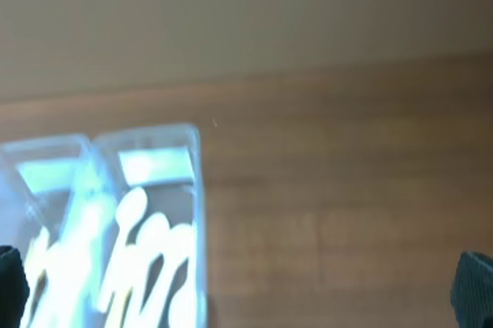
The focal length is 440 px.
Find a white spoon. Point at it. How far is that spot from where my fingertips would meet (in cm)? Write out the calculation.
Where the fingertips would meet: pixel (237, 270), depth ≈ 9.5 cm
White spoon: pixel (135, 200), depth ≈ 57.3 cm
Forward = object depth − fingertip depth = 57.3 − 9.5 = 47.8 cm
Right of the fingertips ≈ -13.3 cm
Down from the fingertips ≈ 8.5 cm
Distance = √(forward² + right² + down²) = √(47.8² + (-13.3)² + 8.5²) = 50.3 cm
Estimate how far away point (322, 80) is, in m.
0.728
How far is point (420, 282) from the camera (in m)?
0.457
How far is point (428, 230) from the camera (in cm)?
50.1
